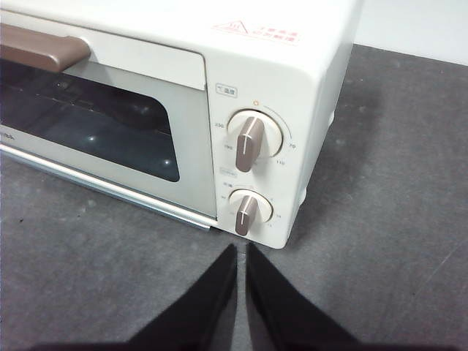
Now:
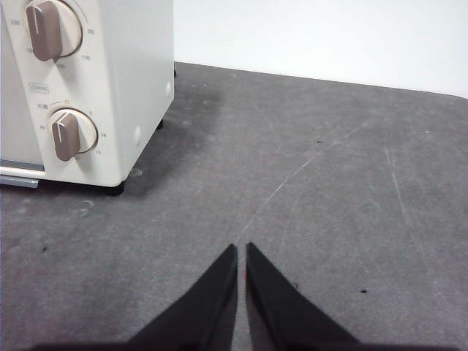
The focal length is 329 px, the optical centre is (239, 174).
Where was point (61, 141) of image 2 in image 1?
[242, 224]
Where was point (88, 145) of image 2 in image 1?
[262, 220]
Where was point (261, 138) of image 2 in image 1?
[427, 176]
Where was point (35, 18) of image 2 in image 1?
[245, 144]
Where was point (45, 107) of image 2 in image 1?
[230, 185]
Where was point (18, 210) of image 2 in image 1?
[191, 246]
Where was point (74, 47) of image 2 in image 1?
[271, 154]
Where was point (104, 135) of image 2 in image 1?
[279, 216]
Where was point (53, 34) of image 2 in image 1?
[257, 149]
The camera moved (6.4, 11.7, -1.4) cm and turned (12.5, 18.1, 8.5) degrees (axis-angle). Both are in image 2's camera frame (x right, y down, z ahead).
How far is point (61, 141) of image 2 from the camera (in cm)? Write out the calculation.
Match in image 1: (242, 224)
Lens distortion: small
With the camera's turn undone = (242, 224) rotated by (-12.5, -18.1, -8.5) degrees = (146, 313)
Shift in y = 313 - 141 = 172 px
Pixels from centre = 313 - 174 = 139 px
Depth = (focal length * move down - pixels from centre * move ahead) / shift = (329 * 11.7 - 139 * (-1.4)) / 172 = (3849.3 - (-194.6)) / 172 = 4043.9 / 172 = 23.5 cm
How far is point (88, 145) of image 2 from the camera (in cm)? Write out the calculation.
Match in image 1: (262, 220)
Lens distortion: small
With the camera's turn undone = (262, 220) rotated by (-12.5, -18.1, -8.5) degrees = (168, 303)
Shift in y = 303 - 145 = 158 px
Pixels from centre = 303 - 174 = 129 px
Depth = (focal length * move down - pixels from centre * move ahead) / shift = (329 * 11.7 - 129 * (-1.4)) / 158 = (3849.3 - (-180.6)) / 158 = 4029.9 / 158 = 25.5 cm
